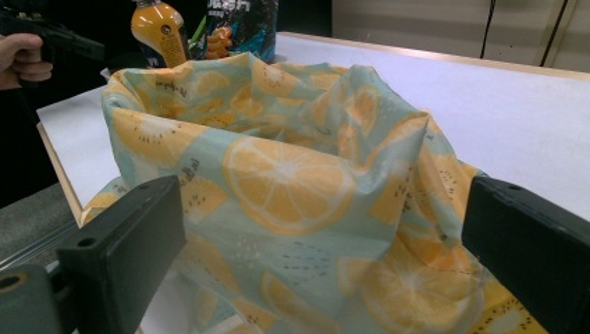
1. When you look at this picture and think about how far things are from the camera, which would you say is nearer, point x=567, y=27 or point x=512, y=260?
point x=512, y=260
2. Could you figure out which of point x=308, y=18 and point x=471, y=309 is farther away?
point x=308, y=18
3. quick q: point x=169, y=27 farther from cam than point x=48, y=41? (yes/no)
no
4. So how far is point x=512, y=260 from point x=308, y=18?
approximately 1.554 metres
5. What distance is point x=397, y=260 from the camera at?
approximately 0.126 metres
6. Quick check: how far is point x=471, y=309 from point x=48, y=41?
approximately 0.619 metres
